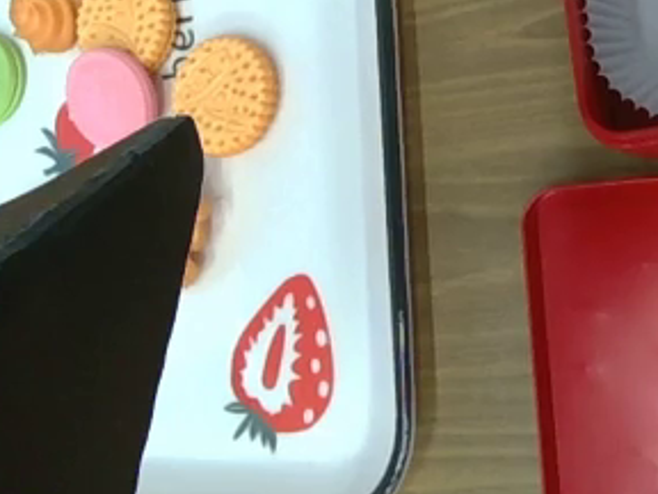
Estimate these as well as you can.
Can you tell how far pixel (222,17) is from the camera?

37.5 centimetres

Can you tell how far pixel (540,76) is from the camera?

30.9 centimetres

Can you tell how far pixel (597,152) is from the camera?

29.9 centimetres

Can you tell how far pixel (391,206) is from the camera?

32.0 centimetres

Can you tell how far pixel (576,481) is from the camera?

30.0 centimetres

Can you tell how far pixel (533,465) is from the camera?

31.0 centimetres

Range to pixel (533,58)?

31.0 centimetres

